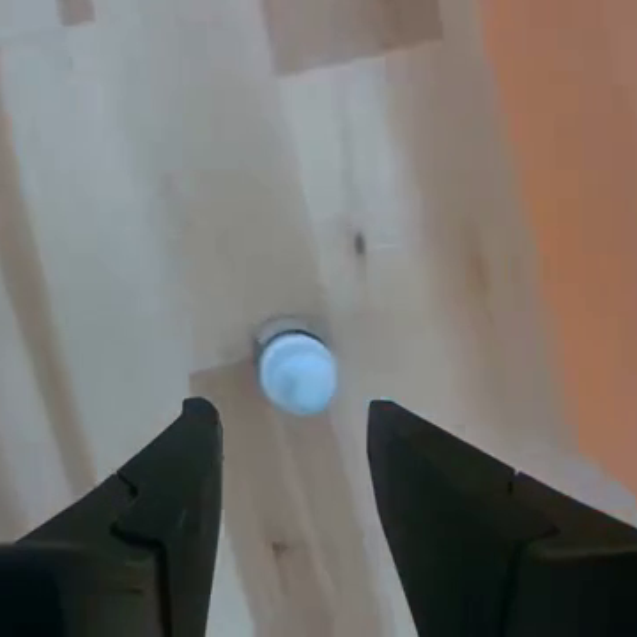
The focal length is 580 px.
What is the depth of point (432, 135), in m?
0.156
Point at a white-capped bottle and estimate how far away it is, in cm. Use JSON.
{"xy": [296, 374], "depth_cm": 13.2}
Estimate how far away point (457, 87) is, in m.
0.154
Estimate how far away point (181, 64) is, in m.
0.154
